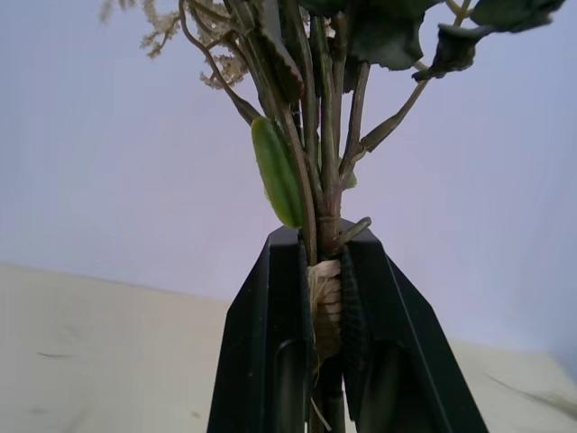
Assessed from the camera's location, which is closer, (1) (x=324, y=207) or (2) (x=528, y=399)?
(1) (x=324, y=207)

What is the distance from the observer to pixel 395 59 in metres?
0.08

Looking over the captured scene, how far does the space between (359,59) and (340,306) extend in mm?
56

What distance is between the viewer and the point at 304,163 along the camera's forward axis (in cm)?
8.0

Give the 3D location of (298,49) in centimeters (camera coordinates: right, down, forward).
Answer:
(0.3, -3.7, 7.8)

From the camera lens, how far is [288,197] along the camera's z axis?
0.08 meters

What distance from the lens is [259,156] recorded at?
86 mm

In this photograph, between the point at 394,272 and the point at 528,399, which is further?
the point at 528,399

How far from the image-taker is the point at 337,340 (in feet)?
0.25

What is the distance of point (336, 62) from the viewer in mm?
80

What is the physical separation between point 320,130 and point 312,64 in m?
0.01

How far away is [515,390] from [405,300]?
1.848ft

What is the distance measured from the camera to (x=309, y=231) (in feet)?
0.27

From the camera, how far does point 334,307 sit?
7.8 cm

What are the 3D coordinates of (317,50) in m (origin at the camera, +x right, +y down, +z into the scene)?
(0.008, -0.037, 0.080)

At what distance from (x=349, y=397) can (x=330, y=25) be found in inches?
3.08

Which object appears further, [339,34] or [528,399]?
[528,399]

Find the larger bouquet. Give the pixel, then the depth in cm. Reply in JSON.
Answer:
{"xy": [311, 109], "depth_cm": 8.1}
